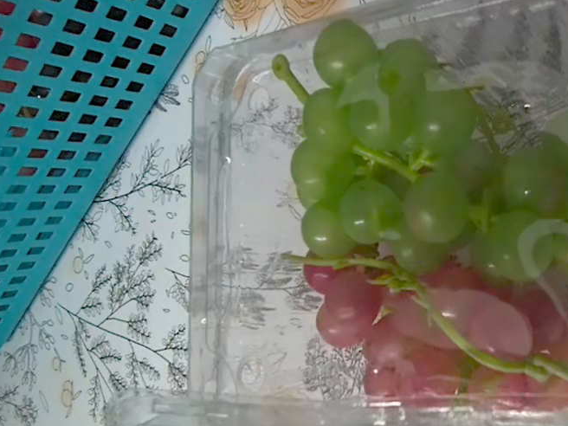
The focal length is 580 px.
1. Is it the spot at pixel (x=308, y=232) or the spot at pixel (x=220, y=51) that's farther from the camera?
The spot at pixel (x=220, y=51)
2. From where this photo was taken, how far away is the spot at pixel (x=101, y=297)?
0.349 metres
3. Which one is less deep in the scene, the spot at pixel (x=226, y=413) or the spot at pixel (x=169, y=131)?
The spot at pixel (x=226, y=413)
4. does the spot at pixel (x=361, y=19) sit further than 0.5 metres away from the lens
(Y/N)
N
